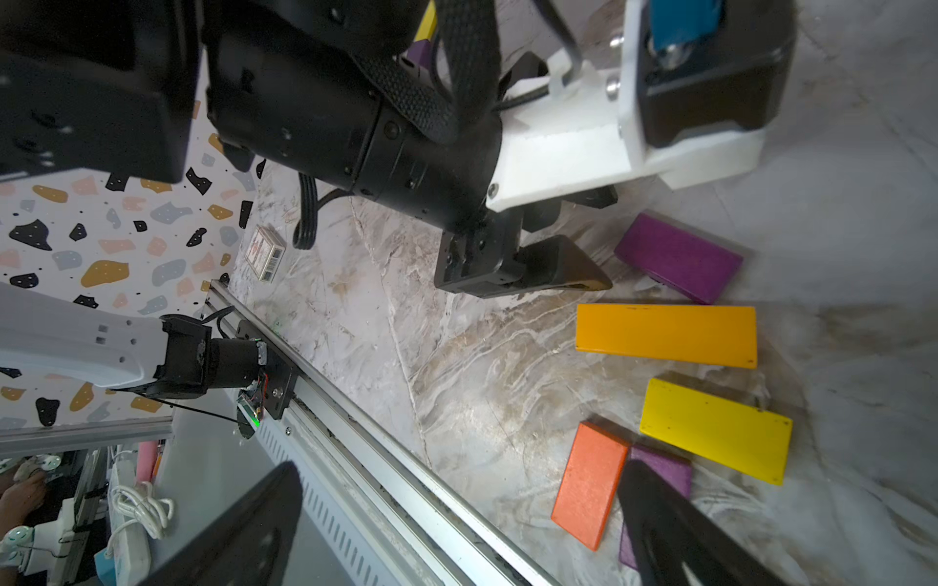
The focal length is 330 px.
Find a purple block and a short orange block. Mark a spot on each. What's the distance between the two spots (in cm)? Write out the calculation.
Purple block: pixel (679, 259), depth ~ 19.3 cm
Short orange block: pixel (597, 454), depth ~ 19.9 cm
Offset in the image plane ~ 11.9 cm
Depth offset = 19.9 - 19.3 = 0.6 cm
Total distance = sqrt(offset in the image plane**2 + depth offset**2) = sqrt(11.9**2 + 0.6**2) = 11.9 cm
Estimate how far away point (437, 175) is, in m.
0.133
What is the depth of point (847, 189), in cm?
16.6
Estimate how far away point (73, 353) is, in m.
0.301
